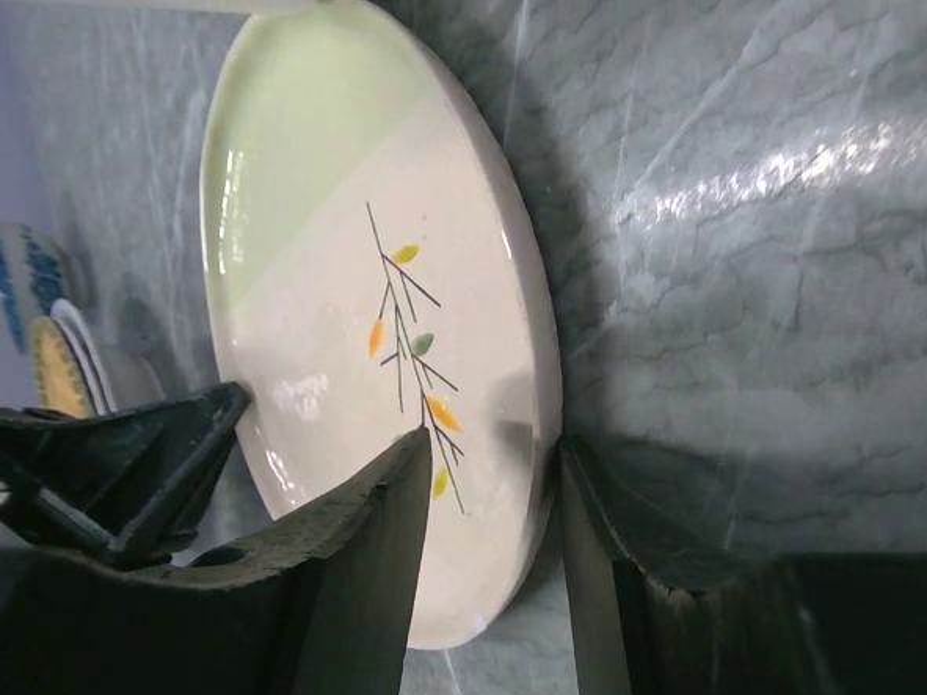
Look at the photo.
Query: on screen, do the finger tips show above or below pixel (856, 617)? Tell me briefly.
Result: The finger tips appear above pixel (856, 617) in the image.
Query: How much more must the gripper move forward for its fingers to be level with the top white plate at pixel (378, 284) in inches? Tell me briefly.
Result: Estimated 2.4 inches.
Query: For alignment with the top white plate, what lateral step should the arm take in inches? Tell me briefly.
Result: Should be 1.4 inches left.
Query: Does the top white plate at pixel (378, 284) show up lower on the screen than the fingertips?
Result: No.
